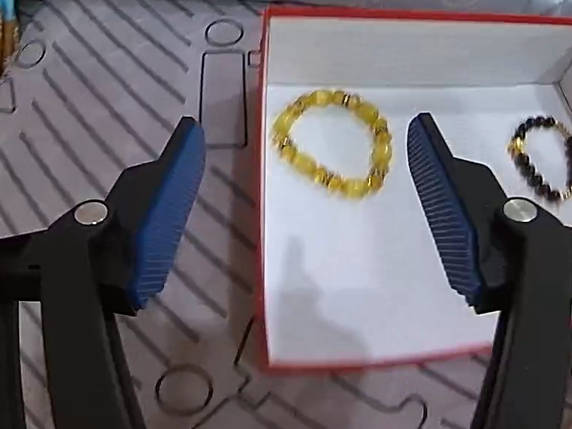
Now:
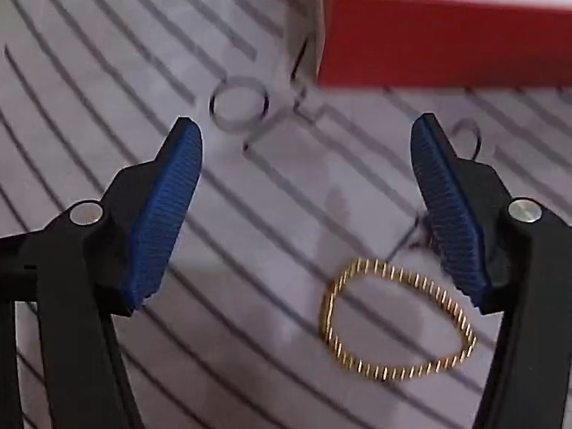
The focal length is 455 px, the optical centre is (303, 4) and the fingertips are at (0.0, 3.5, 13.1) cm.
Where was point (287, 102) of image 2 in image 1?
[230, 389]
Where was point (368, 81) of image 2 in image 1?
[314, 367]
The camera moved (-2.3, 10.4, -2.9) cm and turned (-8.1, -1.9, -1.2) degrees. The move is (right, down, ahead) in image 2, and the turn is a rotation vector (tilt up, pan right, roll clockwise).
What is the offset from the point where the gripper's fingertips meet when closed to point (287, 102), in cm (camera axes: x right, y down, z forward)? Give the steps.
In image 1: (230, 389)
Lens distortion: too large to triangulate
Depth ≈ 19.9 cm
Right of the camera = (x - centre x) · depth / focal length = (287 - 303) · 19.9 / 455 = -0.7 cm
Down from the camera = (y - centre y) · depth / focal length = (102 - 4) · 19.9 / 455 = 4.3 cm
Offset = (right, down, depth) - fingertips = (-0.7, 4.3, 19.9) - (0.0, 3.5, 13.1) = (-0.7, 0.8, 6.8) cm
Would the fingertips close on that exact spot? no
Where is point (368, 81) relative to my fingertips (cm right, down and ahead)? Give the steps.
In image 1: (314, 367)
Lens distortion: too large to triangulate
Depth ≈ 20.0 cm
Right of the camera = (x - centre x) · depth / focal length = (368 - 303) · 20.0 / 455 = 2.9 cm
Down from the camera = (y - centre y) · depth / focal length = (81 - 4) · 20.0 / 455 = 3.4 cm
Offset = (right, down, depth) - fingertips = (2.9, 3.4, 20.0) - (0.0, 3.5, 13.1) = (2.9, -0.1, 6.9) cm
Would the fingertips close on that exact spot? no
